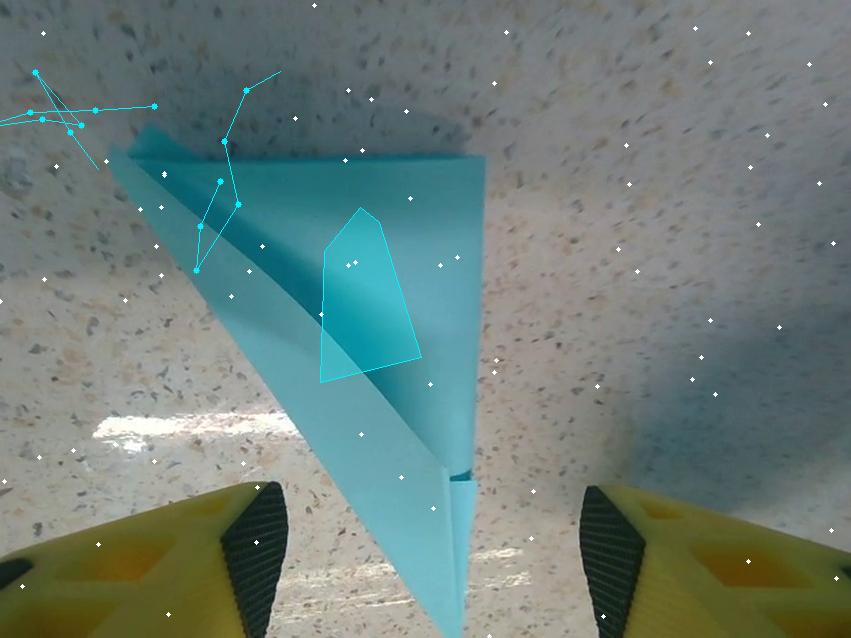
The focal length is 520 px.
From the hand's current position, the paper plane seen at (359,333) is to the left.
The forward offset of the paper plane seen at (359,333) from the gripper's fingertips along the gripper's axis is 5.8 centimetres.
